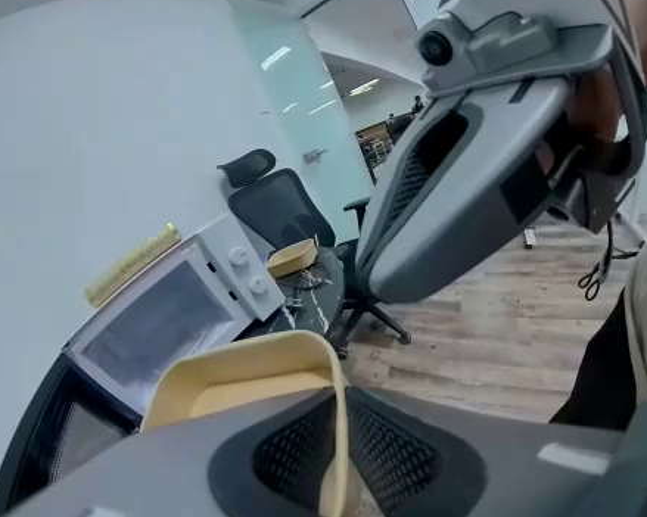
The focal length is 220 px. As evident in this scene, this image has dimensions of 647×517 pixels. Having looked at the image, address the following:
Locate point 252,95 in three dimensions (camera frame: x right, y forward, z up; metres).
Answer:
(-0.464, 1.262, 1.051)

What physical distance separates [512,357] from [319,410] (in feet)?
3.75

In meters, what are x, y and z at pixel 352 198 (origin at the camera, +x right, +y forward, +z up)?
(0.259, 1.972, 0.547)

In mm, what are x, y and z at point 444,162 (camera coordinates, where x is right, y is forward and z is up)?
(43, 71, 36)

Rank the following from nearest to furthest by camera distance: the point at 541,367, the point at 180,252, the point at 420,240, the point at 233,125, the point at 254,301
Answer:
the point at 420,240
the point at 180,252
the point at 254,301
the point at 541,367
the point at 233,125

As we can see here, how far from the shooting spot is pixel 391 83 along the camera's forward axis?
10.621 feet

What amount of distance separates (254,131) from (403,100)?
3.25 m

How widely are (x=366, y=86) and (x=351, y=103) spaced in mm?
453

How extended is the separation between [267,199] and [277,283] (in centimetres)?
63.4

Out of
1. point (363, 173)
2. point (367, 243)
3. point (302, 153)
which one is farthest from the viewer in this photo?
point (363, 173)

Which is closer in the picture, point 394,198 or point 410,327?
point 394,198

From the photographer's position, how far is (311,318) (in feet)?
1.52

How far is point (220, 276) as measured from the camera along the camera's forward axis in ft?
1.50

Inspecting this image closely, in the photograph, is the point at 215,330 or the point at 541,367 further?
the point at 541,367

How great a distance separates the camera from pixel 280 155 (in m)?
1.41

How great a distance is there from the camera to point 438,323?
3.648ft

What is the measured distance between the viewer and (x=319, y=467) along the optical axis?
77 mm

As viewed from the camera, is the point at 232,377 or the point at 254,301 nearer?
the point at 232,377

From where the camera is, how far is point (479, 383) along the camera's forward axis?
2.401 feet

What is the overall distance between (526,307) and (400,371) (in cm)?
79.2

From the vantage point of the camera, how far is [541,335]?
0.74m

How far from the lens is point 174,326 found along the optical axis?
1.858ft

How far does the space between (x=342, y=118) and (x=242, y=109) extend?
1110 mm
